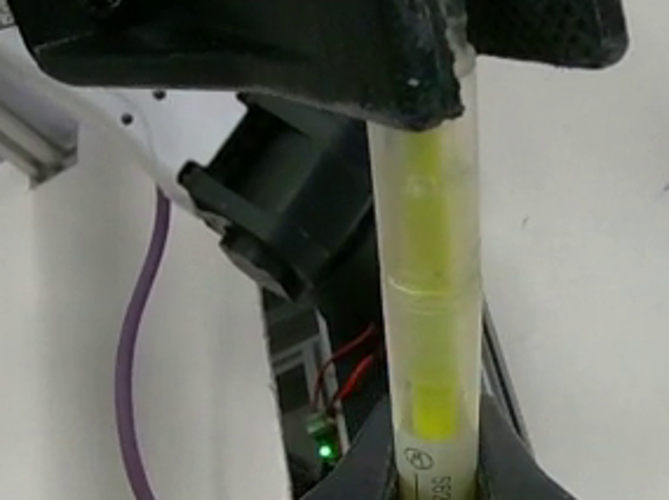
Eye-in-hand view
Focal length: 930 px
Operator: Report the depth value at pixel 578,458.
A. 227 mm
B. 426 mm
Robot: B.
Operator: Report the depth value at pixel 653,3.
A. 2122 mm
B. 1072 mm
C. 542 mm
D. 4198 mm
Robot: C.
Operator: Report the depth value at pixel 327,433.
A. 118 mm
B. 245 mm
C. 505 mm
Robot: C.
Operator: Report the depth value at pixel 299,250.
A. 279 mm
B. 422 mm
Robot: B.
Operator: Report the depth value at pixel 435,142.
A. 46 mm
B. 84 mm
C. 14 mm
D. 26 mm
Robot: B.
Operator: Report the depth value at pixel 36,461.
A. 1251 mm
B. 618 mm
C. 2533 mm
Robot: B.
